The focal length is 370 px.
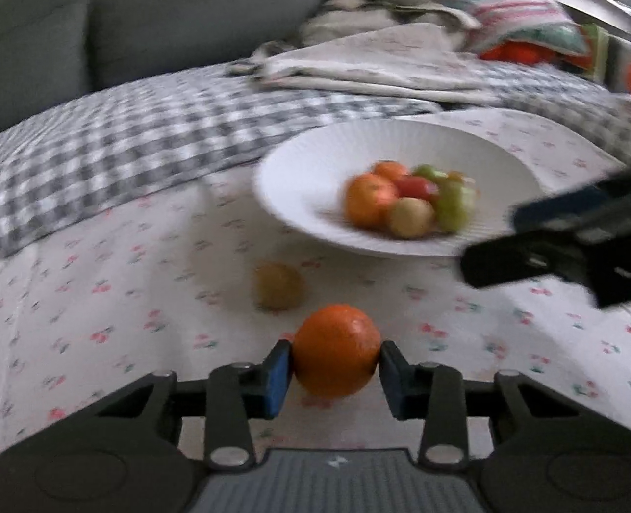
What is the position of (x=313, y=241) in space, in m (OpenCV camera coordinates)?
(-0.001, -0.011, 0.257)

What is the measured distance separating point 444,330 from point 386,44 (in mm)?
515

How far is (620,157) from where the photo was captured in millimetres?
302

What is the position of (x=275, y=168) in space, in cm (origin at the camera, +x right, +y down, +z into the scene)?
(-3.1, -6.6, 27.2)

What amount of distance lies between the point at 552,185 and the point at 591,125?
14.9 centimetres

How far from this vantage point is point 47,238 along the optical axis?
29.4 cm

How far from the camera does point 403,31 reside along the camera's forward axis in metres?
0.518

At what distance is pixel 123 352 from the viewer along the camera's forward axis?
7.58 inches

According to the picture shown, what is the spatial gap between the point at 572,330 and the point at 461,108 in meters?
0.356

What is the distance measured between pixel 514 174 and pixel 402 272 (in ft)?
0.434

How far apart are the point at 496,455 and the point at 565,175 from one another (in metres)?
0.352

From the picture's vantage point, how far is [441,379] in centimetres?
9.0

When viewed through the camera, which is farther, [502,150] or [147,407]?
[502,150]

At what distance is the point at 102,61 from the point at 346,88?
62.8cm

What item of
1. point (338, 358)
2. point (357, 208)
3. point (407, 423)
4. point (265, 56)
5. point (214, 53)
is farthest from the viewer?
point (214, 53)

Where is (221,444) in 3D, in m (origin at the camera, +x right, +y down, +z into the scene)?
(-0.019, 0.037, 0.064)

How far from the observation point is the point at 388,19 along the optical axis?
585 mm

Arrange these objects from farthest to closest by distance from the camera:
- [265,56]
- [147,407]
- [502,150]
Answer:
[265,56] → [502,150] → [147,407]

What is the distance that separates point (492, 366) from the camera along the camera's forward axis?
0.166 m

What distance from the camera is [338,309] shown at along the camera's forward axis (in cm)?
14.3

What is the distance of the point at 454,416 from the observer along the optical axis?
7.1cm

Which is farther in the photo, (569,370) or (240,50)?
(240,50)

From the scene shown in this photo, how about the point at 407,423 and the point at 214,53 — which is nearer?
the point at 407,423
